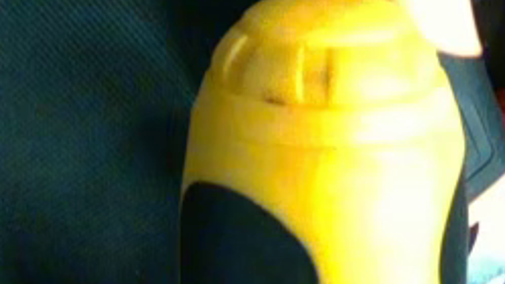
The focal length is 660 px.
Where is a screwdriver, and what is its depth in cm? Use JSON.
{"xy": [321, 193], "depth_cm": 5.8}
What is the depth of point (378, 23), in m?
0.063
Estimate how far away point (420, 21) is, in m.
0.074
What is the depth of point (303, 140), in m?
0.058
